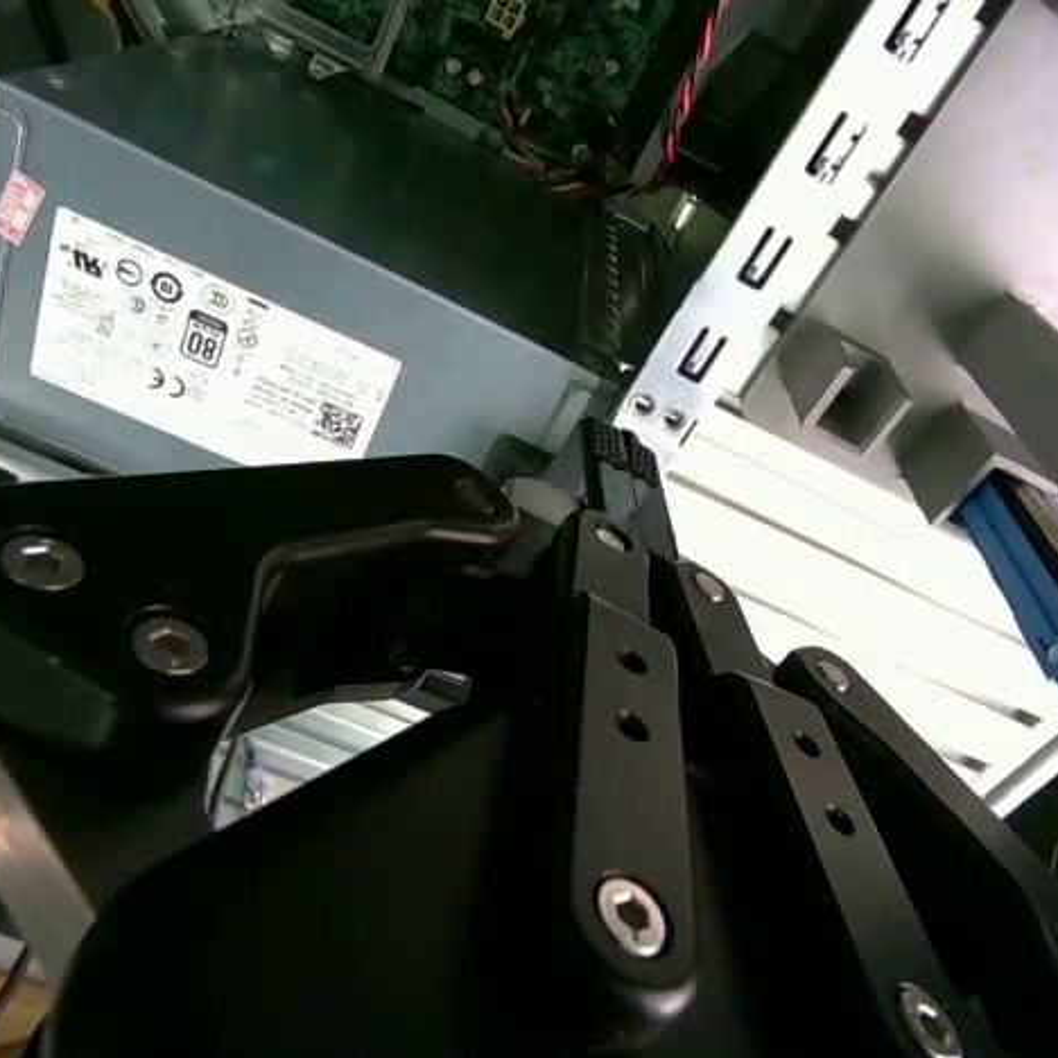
true length of the white rectangular label near (141, 333)	7.7 cm
spatial distance the grey power-supply box near (243, 261) to the white rectangular label near (141, 333)	3.1 cm
